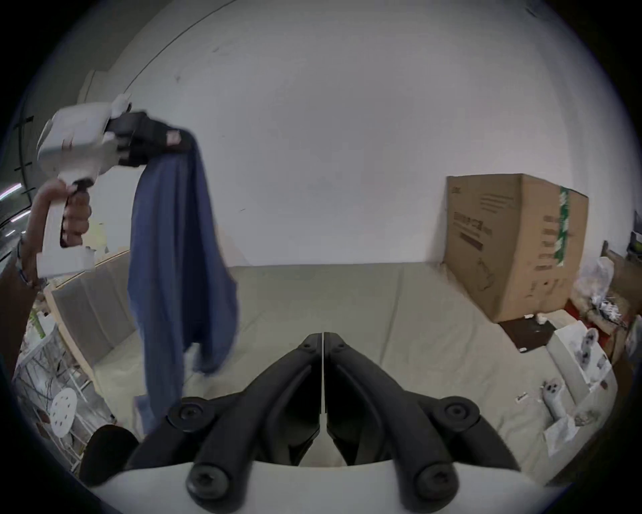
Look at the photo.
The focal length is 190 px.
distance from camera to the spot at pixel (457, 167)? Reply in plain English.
About 800 mm.

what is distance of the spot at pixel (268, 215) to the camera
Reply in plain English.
Estimated at 1153 mm.

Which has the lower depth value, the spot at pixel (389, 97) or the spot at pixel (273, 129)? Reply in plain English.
The spot at pixel (389, 97) sits closer.

